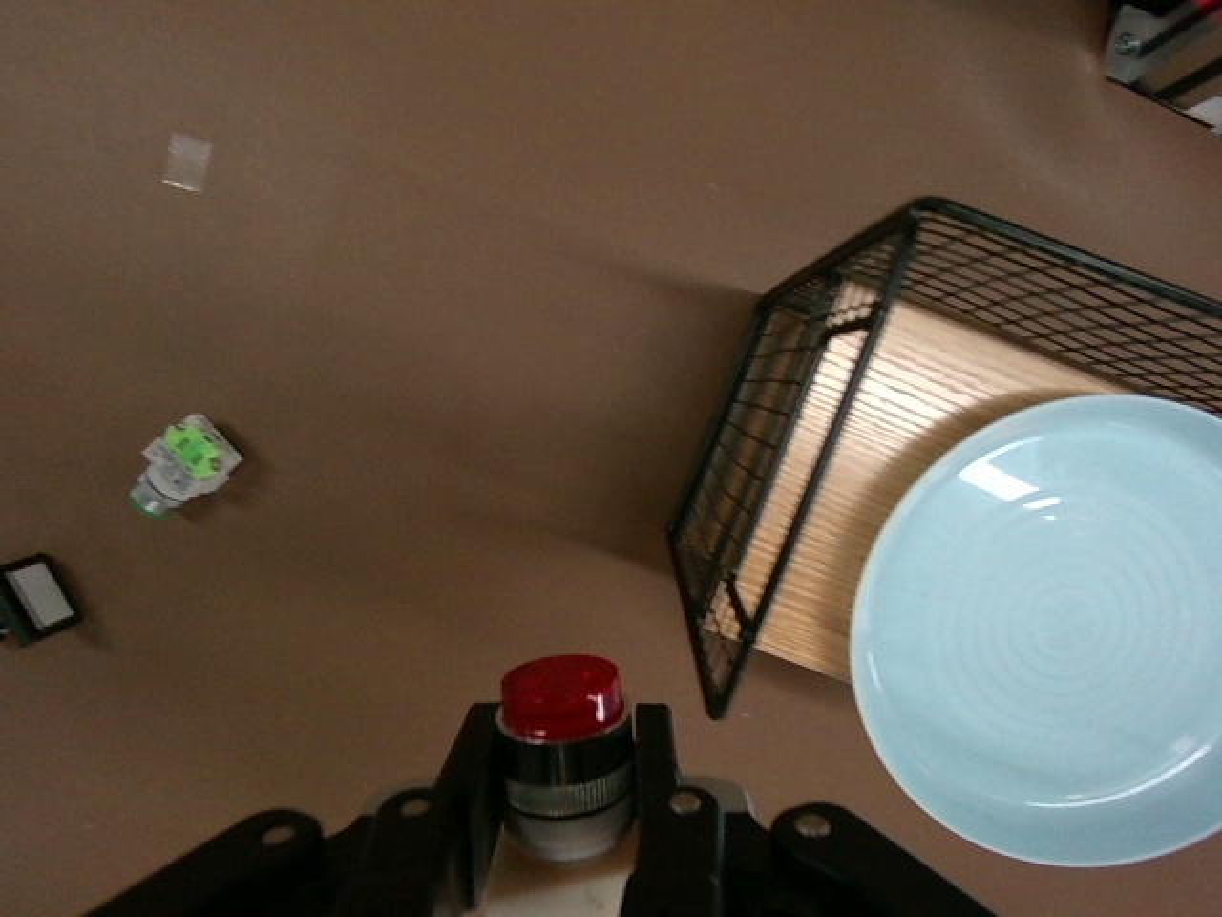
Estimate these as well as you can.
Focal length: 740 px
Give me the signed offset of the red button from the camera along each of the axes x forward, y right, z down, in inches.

(5.5, -0.4, 1.7)

